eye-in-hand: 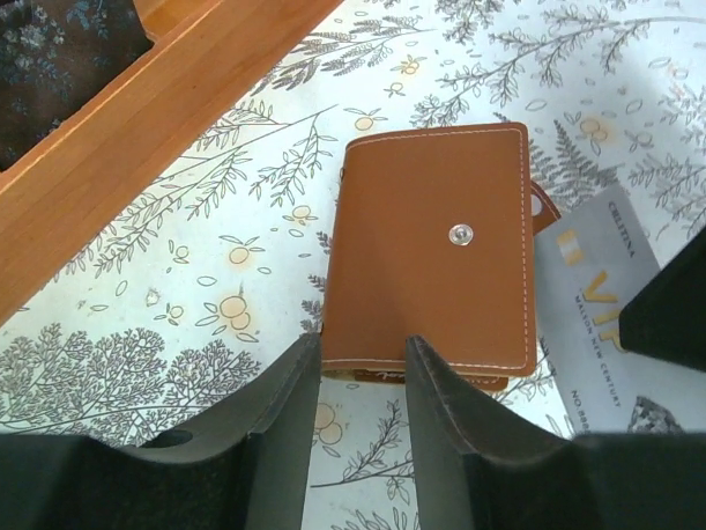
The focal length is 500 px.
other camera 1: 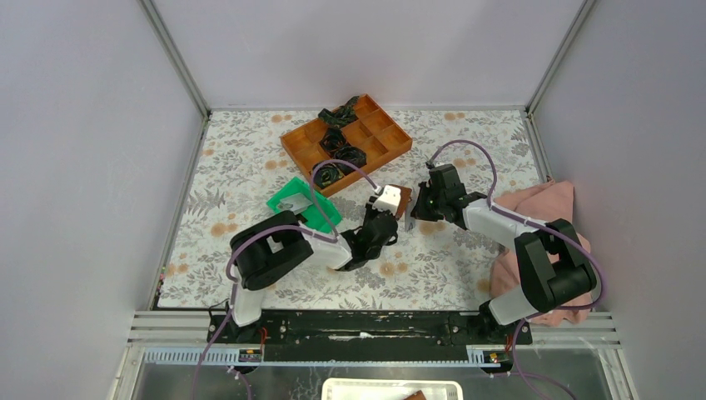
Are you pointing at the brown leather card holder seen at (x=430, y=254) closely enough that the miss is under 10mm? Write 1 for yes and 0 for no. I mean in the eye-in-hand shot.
0
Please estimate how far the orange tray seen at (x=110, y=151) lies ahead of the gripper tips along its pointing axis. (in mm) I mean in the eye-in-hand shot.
96mm
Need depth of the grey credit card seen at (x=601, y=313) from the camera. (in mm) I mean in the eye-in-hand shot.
162mm
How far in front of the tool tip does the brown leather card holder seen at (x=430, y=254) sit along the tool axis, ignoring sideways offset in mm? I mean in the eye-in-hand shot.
41mm
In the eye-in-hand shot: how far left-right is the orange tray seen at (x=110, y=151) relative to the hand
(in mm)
Left: 109mm
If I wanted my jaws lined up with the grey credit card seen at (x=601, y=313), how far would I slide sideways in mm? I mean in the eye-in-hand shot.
Right: 77mm
